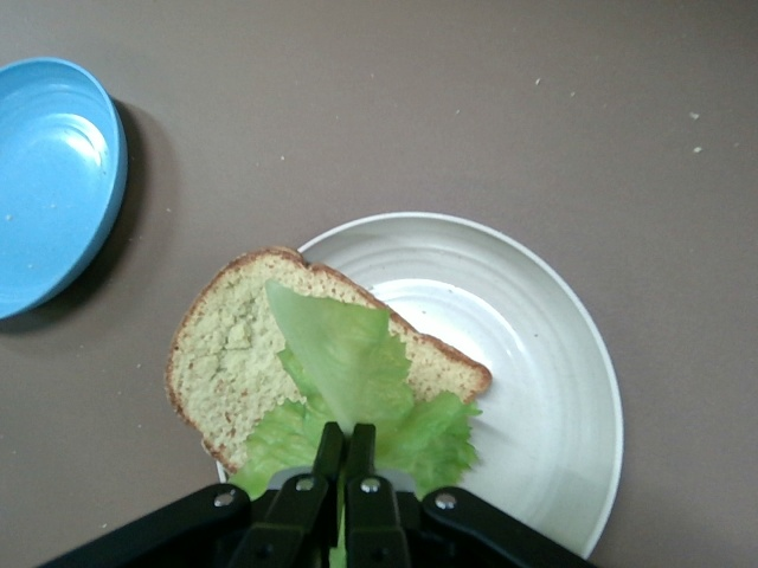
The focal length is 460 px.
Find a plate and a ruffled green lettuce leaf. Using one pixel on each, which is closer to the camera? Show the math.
Plate: pixel (533, 356), depth: about 22.5 cm
Ruffled green lettuce leaf: pixel (345, 356), depth: about 13.7 cm
Comparison: 13.7 < 22.5
Closer to the camera: ruffled green lettuce leaf
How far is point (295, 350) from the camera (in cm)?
13.8
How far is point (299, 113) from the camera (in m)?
0.302
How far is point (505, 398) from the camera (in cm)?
22.7
